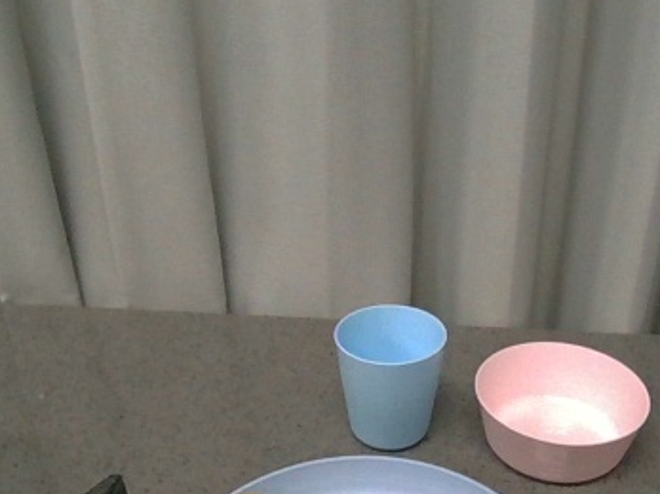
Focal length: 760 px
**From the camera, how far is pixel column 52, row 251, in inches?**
roughly 28.3 in

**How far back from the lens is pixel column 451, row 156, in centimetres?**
roughly 64.5 cm

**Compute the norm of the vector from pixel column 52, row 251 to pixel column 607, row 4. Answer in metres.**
roughly 0.525 m

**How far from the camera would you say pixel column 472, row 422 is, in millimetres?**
roughly 557 mm

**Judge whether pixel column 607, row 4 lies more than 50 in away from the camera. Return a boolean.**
false

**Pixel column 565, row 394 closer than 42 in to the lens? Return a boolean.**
true

